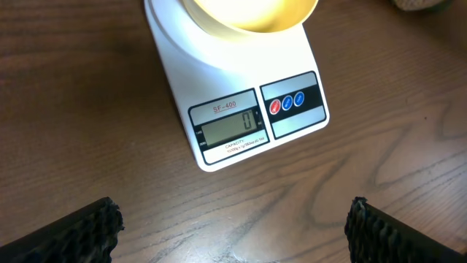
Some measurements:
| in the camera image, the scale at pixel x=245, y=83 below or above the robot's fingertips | Above |
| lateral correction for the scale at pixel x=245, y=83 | Right |
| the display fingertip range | 134 mm |
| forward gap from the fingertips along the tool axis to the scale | 152 mm |
